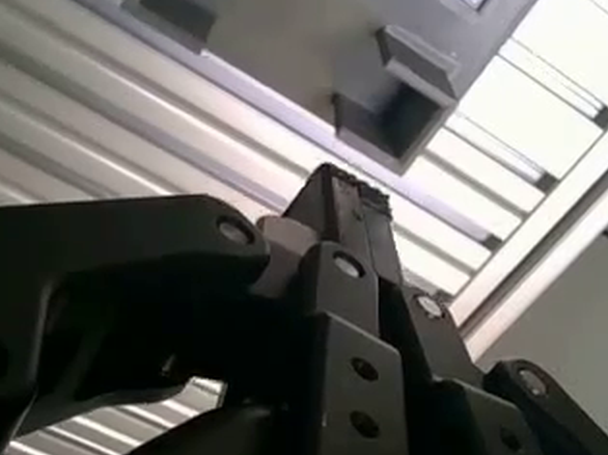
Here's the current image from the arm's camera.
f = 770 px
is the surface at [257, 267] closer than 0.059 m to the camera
no
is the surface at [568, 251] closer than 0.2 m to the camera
no
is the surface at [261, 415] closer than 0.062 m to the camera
no
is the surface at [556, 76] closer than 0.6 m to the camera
yes
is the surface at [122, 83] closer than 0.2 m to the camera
no
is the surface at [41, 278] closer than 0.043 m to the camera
no
